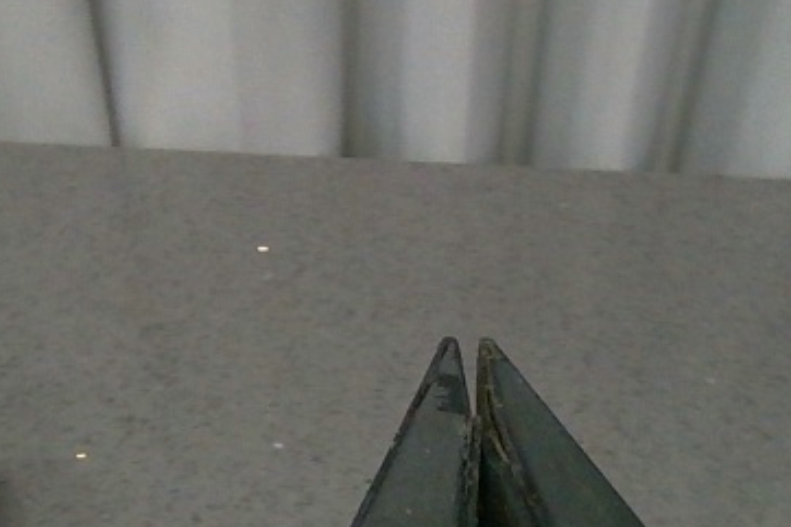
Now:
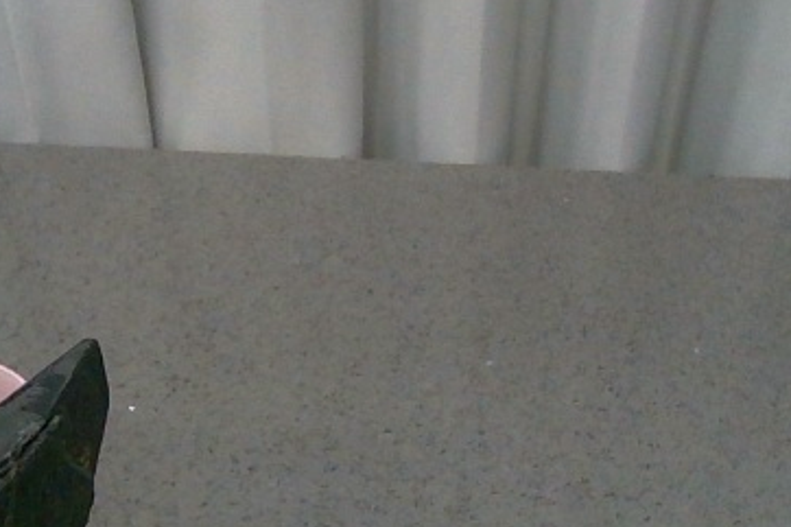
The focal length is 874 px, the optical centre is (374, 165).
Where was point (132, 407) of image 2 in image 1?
[81, 455]
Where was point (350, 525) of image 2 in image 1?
out of view
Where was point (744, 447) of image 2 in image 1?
[767, 497]
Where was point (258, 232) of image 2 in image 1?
[227, 244]
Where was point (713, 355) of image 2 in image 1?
[729, 386]
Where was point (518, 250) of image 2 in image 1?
[513, 263]
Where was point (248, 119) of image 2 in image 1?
[216, 115]
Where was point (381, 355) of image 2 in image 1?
[362, 389]
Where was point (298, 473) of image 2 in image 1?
out of view
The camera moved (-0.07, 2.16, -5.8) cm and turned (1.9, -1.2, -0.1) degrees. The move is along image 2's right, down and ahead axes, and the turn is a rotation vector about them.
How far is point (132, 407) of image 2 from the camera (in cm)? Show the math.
Match in image 1: (81, 455)
Lens distortion: small
Without the rotation = (81, 455) rotated by (-1.9, 1.2, 0.1) degrees = (97, 485)
Disparity in y = 485 − 407 = 78 px
Pixels from centre = 485 − 165 = 320 px
Depth = (focal length × move down − pixels from centre × move ahead) ÷ disparity = (874 × 2.16 − 320 × (-5.8)) ÷ 78 = (1887.84 − (-1856)) ÷ 78 = 3743.84 ÷ 78 = 48.0 cm
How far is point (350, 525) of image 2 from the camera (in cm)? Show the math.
Match in image 1: out of view, so can't triangulate
Depth ≈ 41.4 cm
